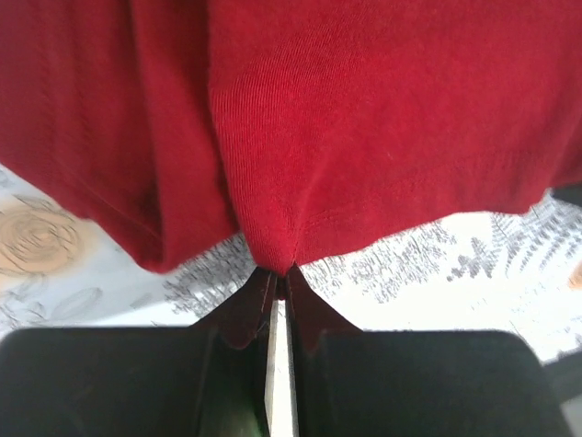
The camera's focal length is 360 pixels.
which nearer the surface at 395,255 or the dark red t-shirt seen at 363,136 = The dark red t-shirt seen at 363,136
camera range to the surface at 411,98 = 5 inches
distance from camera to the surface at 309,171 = 5 inches
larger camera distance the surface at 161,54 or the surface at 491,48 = The surface at 491,48
